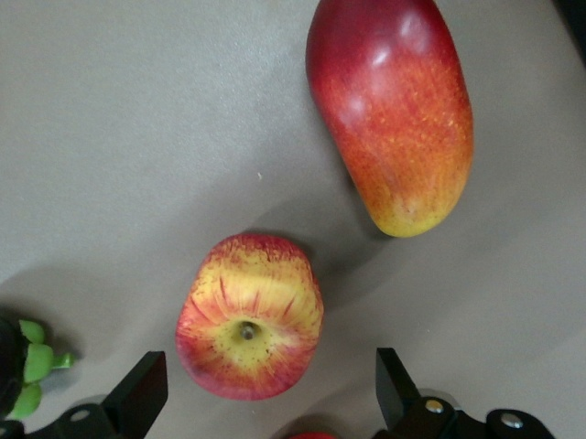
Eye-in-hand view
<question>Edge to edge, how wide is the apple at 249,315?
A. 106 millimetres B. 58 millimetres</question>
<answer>B.</answer>
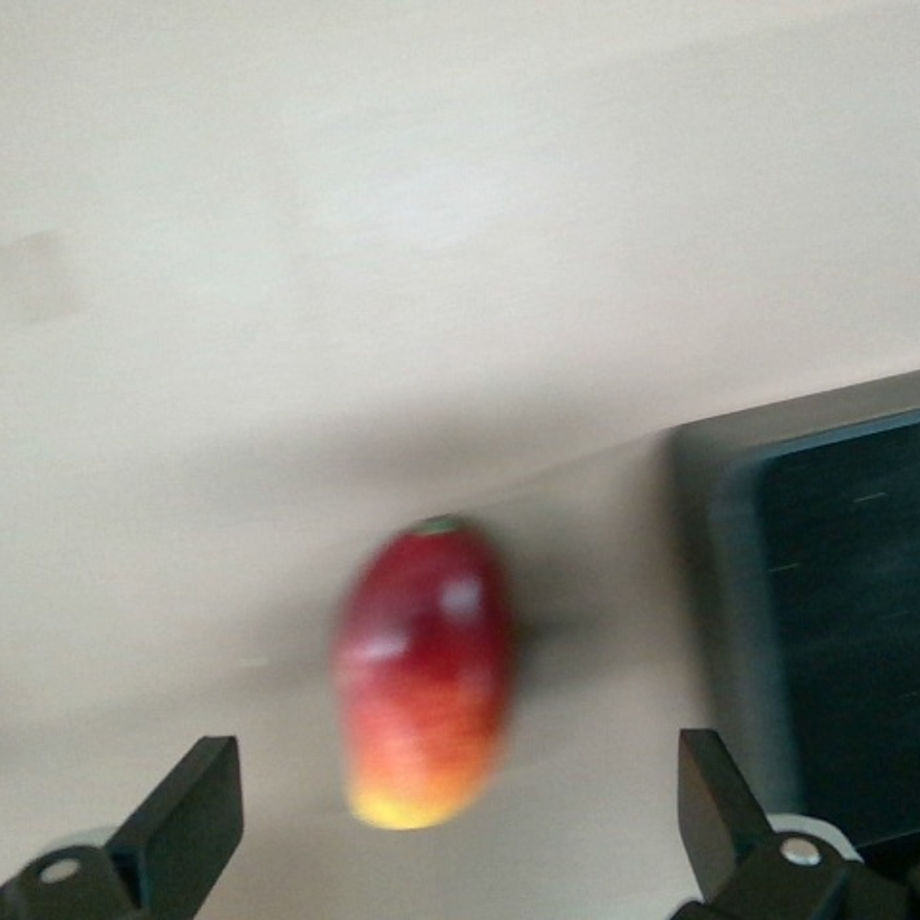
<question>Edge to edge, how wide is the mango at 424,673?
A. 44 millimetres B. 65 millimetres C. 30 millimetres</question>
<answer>B.</answer>
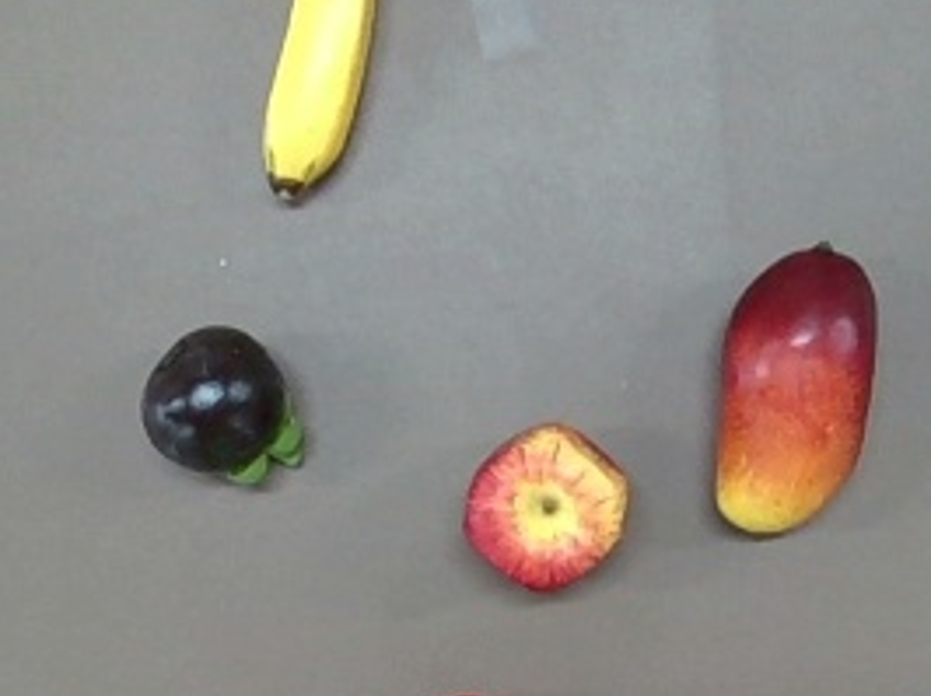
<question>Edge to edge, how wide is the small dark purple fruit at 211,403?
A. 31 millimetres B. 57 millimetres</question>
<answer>B.</answer>
